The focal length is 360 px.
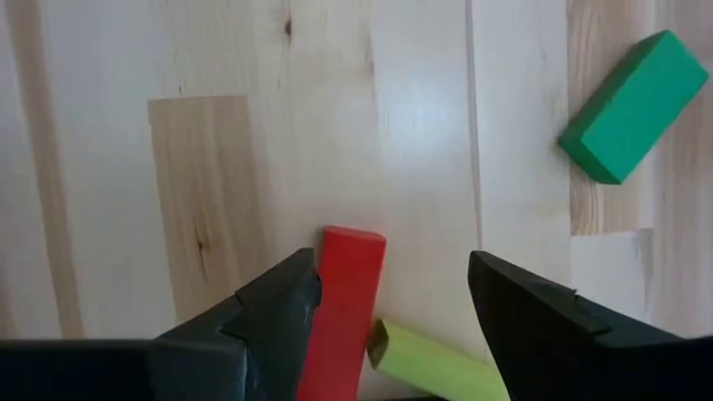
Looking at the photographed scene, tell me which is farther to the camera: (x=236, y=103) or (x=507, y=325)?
(x=236, y=103)

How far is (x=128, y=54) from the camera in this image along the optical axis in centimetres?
13.5

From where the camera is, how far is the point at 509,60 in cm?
15.5

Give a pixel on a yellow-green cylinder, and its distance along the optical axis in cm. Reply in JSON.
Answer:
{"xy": [429, 359], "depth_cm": 13.8}

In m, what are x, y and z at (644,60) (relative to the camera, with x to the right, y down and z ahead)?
(0.116, -0.058, 0.148)

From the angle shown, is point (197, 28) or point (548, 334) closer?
point (548, 334)

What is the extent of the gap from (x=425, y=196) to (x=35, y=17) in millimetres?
162

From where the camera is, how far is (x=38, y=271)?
0.454 feet

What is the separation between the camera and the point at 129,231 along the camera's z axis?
0.464 feet

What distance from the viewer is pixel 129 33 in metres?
0.135

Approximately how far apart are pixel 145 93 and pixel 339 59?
7.6 centimetres

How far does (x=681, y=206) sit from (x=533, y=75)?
0.099 meters

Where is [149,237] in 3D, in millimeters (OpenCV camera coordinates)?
(-85, 14, 143)

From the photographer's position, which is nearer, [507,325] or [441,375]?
[507,325]

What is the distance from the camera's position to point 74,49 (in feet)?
0.436

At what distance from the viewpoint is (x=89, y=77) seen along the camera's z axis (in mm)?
134

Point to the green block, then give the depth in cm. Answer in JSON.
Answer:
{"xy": [633, 106], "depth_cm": 14.9}

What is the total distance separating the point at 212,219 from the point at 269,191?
0.025 metres

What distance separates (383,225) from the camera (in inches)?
6.08
